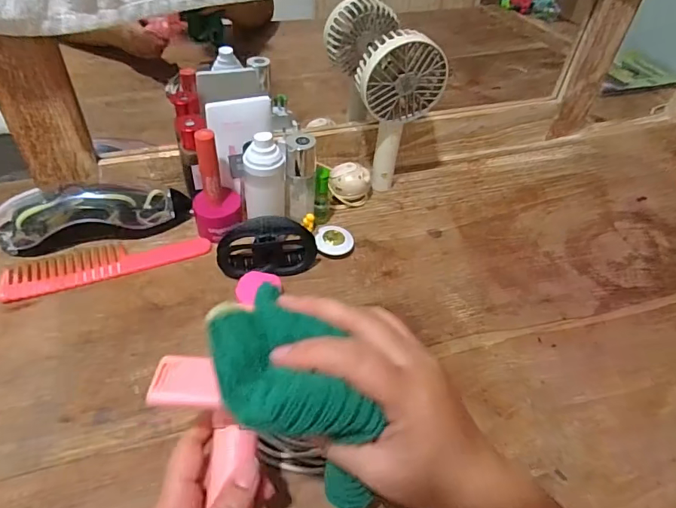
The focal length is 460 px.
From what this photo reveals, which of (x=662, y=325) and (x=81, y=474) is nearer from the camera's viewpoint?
(x=81, y=474)

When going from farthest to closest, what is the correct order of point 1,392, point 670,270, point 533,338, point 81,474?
point 670,270 → point 533,338 → point 1,392 → point 81,474

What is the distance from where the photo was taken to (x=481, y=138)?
2.149 ft

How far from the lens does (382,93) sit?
484 millimetres

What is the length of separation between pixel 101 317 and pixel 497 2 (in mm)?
1153

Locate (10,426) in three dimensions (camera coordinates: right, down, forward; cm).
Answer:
(-25.5, 13.4, 35.7)

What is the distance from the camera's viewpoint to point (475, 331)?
453 millimetres

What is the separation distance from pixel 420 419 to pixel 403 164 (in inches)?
18.12

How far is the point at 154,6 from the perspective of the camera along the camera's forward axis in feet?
1.27

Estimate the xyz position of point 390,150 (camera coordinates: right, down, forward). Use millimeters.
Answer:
(62, -125, 545)

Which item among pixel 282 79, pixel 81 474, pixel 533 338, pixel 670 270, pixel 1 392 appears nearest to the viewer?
pixel 81 474

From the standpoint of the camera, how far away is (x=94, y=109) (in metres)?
0.66

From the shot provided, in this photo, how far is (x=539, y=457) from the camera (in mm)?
370

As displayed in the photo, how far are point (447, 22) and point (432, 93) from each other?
66.6 cm

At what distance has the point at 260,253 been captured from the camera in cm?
47.1

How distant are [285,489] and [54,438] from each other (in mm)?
182

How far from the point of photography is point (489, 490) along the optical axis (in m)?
0.24

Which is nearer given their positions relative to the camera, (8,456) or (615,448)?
(8,456)

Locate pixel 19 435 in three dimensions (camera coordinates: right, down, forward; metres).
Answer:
(-0.245, 0.139, 0.354)

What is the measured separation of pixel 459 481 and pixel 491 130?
0.53 metres

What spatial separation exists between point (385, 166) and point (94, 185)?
1.104 feet

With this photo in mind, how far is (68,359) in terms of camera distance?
0.40 metres
